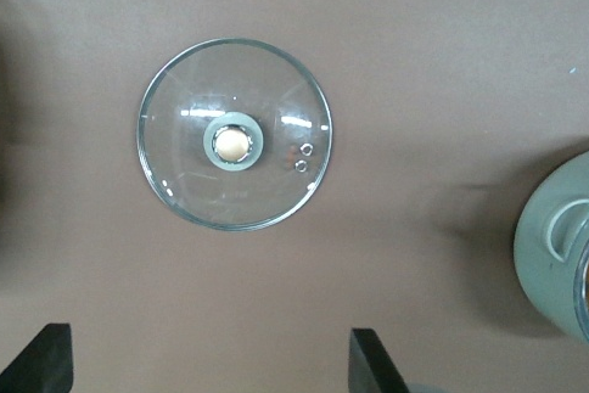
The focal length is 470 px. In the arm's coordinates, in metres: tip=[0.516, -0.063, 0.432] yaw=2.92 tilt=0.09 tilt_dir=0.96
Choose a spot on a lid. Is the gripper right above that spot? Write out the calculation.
Lid: at (235, 121)
Going straight down, the gripper lands at: (244, 169)
Gap right in the image ≈ -0.010 m
Gap up in the image ≈ 0.057 m
Image right, in the arm's axes = (cos(yaw), sin(yaw)) = (cos(2.92), sin(2.92)) = (-0.976, 0.220)
Image up, in the arm's axes = (-sin(yaw), cos(yaw)) = (-0.220, -0.976)
Move = gap right × image right + gap up × image up = -0.010 × (-0.976, 0.220) + 0.057 × (-0.220, -0.976) = (-0.003, -0.058) m
Goal = tip + move = (0.516, -0.063) + (-0.003, -0.058) = (0.513, -0.121) m
Length of the move = √((-0.003)² + (-0.058)²) = 0.058 m
Lined up (within 0.02 m)? 0.058 ≥ 0.02, so no
